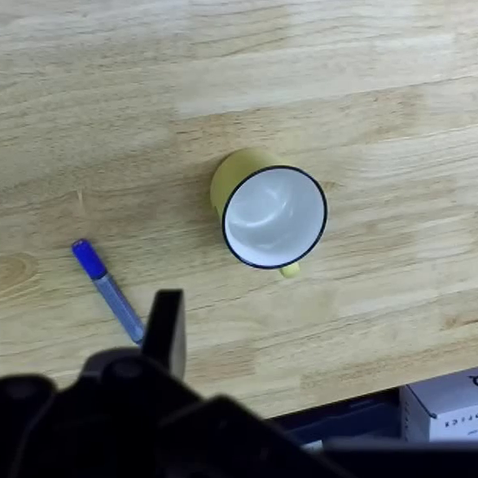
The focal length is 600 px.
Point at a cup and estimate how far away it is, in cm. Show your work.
Pixel: (268, 196)
Opposite edges: (211, 182), (318, 240)
Span in pixels = sqrt((318 - 211)^2 + (240 - 182)^2) = 122 px
Physical span: about 11.3 cm
Depth = focal length * physical span / span in pixels = 600 * 11.3 / 122 = 55.6 cm
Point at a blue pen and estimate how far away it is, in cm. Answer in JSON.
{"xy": [83, 251], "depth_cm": 56.5}
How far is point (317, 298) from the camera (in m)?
0.67
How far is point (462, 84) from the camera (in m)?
0.61
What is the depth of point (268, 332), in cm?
67.2
